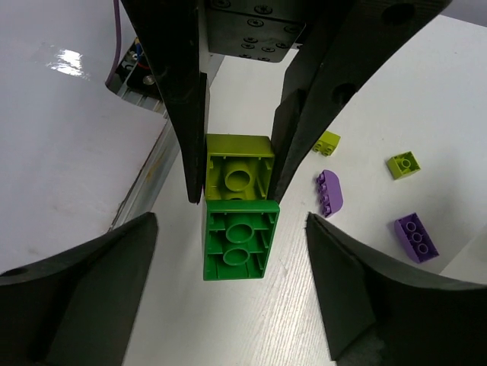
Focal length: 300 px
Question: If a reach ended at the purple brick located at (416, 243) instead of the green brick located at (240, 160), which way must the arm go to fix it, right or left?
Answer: left

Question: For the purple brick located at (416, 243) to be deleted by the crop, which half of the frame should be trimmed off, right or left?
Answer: right

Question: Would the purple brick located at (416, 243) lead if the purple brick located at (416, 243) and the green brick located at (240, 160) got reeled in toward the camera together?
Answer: no

